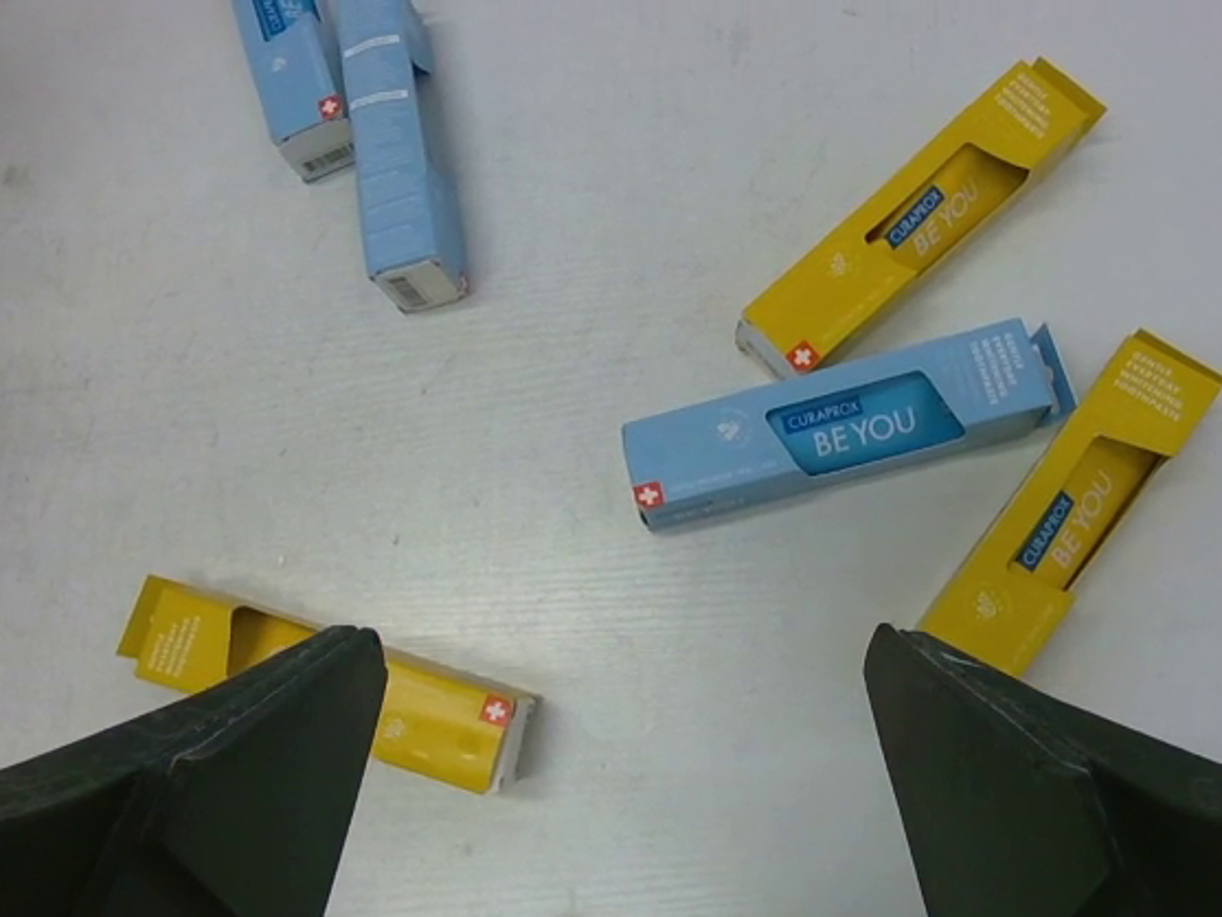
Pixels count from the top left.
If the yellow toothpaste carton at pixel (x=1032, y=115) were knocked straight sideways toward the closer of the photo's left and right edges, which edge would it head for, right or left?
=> right
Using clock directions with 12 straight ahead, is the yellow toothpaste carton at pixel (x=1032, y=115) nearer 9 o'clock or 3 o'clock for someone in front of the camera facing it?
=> 9 o'clock
